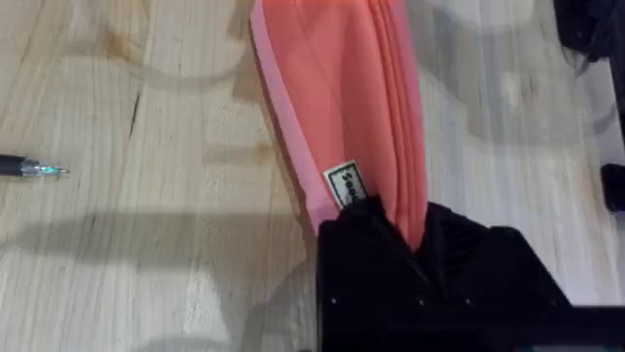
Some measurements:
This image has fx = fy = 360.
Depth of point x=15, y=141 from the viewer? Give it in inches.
I'd estimate 8 inches.
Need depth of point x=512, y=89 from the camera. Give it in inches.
13 inches.
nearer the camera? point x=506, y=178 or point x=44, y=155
Point x=44, y=155.
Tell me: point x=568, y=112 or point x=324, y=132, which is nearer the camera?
Point x=324, y=132 is in front.
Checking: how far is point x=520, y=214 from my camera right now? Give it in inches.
It's 12 inches away.
